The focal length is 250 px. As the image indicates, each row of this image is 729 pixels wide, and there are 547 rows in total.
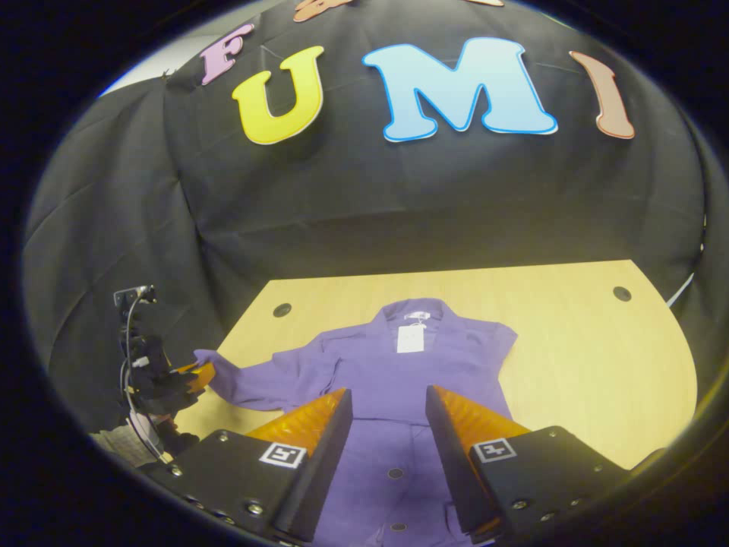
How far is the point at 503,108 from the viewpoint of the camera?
12.44 inches

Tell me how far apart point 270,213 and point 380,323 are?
1.582 feet

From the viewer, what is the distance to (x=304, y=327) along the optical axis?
0.549 meters

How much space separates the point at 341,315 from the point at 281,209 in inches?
14.95

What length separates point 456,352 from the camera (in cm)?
36.7

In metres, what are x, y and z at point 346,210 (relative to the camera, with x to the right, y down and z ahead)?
(-0.047, -0.179, 0.596)

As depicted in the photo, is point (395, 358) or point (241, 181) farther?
point (241, 181)

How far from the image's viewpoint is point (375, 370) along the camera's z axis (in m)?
0.392

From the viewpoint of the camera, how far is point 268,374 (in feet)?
1.402

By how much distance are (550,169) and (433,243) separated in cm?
35.3

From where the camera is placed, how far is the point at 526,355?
1.034 ft

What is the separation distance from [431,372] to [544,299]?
1.013ft

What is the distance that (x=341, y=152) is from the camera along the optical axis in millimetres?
506

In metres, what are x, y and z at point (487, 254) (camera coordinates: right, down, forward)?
(0.304, -0.054, 0.547)

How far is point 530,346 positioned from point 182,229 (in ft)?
3.755

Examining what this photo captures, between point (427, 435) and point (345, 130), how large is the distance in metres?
0.662

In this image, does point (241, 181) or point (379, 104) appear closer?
point (379, 104)

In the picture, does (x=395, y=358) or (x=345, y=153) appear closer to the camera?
(x=395, y=358)

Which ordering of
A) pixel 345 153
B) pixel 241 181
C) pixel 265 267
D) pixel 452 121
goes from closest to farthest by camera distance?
pixel 452 121 < pixel 345 153 < pixel 241 181 < pixel 265 267

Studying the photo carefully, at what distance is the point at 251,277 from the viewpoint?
2.843 ft

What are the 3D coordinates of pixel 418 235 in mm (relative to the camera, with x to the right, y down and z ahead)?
(129, -106, 575)

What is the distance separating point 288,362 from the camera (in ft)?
1.461

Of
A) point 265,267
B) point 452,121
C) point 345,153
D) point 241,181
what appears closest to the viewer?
point 452,121
